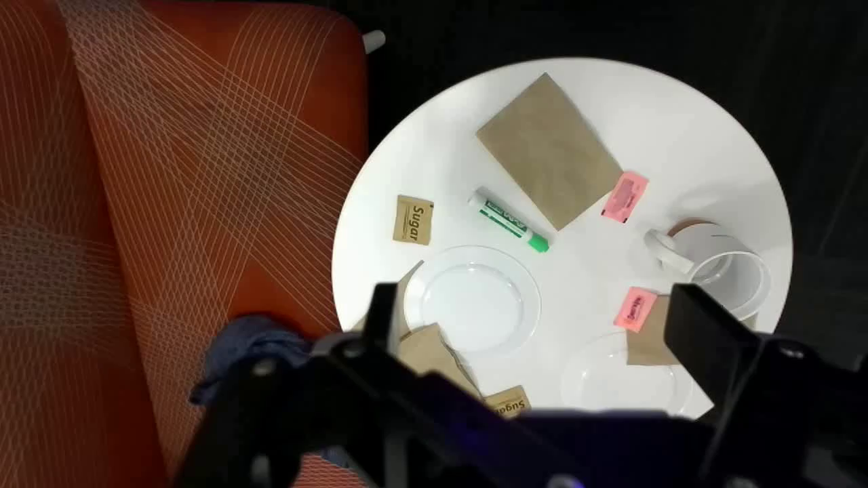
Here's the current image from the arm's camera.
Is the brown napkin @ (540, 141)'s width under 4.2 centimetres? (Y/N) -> N
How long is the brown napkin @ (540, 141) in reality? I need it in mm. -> I'd guess 162 millimetres.
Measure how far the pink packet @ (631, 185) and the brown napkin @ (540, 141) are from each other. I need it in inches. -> I'd say 5.0 inches.
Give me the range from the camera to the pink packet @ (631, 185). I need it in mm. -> The depth is 611 millimetres.
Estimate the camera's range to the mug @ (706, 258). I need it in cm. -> Depth: 53.3 centimetres.
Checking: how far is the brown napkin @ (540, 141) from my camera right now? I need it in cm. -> That's 59.8 centimetres.
